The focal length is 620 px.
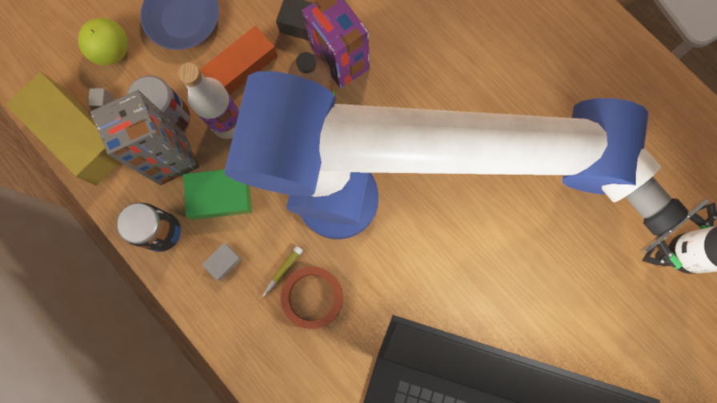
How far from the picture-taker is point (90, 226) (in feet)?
6.596

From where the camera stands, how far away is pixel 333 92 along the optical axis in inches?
41.64

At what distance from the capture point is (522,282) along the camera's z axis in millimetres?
1030

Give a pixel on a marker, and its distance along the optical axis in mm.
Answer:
(283, 268), 1033 mm

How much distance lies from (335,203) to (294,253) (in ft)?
0.761

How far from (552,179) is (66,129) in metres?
0.824

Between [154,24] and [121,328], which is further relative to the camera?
[121,328]

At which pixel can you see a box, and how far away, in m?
[338,38], 0.958 m

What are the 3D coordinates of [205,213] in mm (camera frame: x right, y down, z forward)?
(-257, 19, 1033)

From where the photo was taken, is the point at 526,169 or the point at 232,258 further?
the point at 232,258

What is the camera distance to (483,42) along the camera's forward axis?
110.9 cm

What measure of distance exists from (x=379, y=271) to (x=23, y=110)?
65.6 cm

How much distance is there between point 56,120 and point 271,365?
543mm

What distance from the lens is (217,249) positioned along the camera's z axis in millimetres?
1057

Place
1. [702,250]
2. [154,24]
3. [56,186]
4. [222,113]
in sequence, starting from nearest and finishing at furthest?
[702,250] → [222,113] → [154,24] → [56,186]

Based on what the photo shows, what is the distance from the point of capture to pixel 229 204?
103.5cm

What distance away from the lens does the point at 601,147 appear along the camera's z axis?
0.856 metres

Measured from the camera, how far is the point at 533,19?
3.653 feet

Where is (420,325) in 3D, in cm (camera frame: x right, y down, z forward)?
(8.1, 16.2, 81.0)
